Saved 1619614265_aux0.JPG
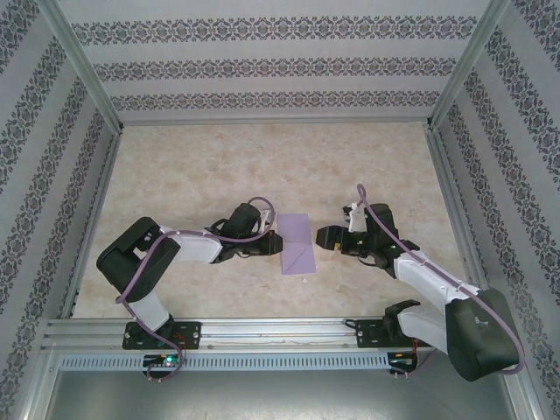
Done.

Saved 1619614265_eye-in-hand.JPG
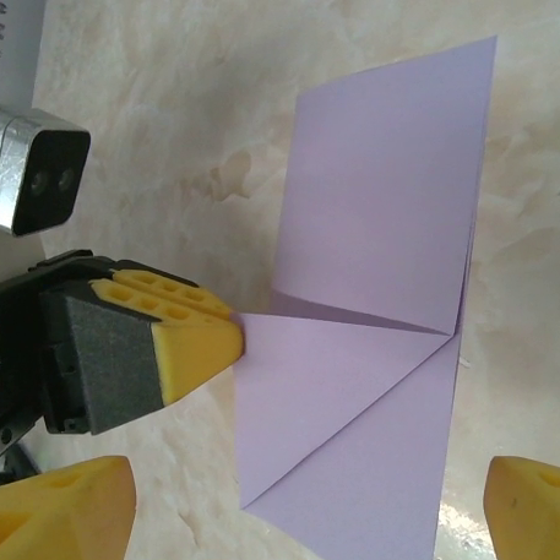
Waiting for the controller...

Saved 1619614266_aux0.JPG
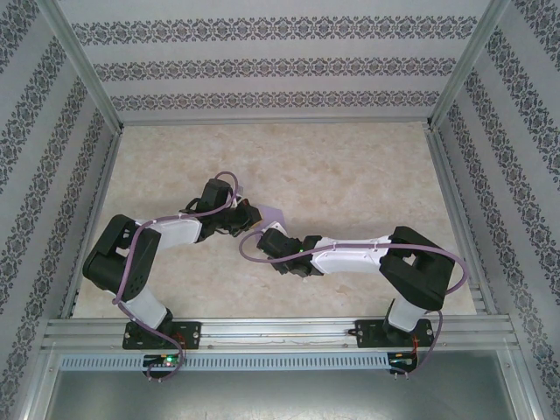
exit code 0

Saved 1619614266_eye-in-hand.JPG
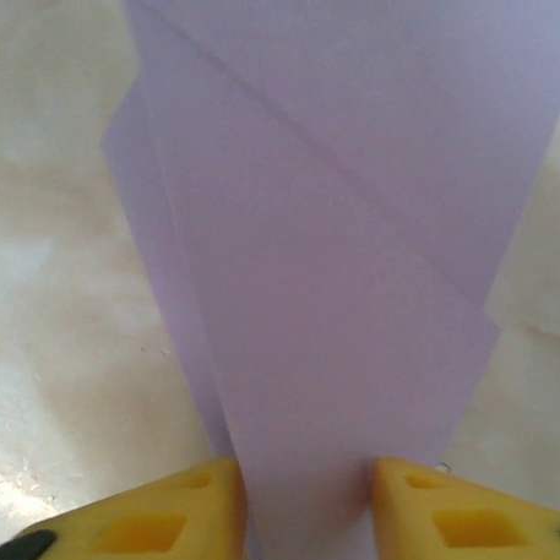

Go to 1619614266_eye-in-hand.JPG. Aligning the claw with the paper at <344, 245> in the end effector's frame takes 1 cm right and 3 cm up.
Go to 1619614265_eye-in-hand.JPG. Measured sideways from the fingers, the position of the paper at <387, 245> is 3 cm right.
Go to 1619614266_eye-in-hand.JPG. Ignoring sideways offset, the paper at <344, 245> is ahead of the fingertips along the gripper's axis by 4 cm.
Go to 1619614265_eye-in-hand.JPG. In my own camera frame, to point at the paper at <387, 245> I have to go up.
